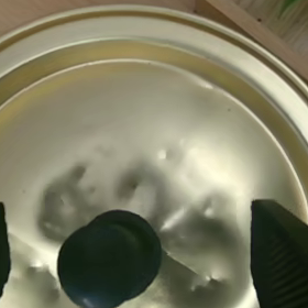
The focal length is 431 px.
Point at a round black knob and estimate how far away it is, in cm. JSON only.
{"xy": [109, 260], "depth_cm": 11.5}
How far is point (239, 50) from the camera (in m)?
0.15
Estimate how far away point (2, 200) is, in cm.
14.7
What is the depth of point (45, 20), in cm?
15.3
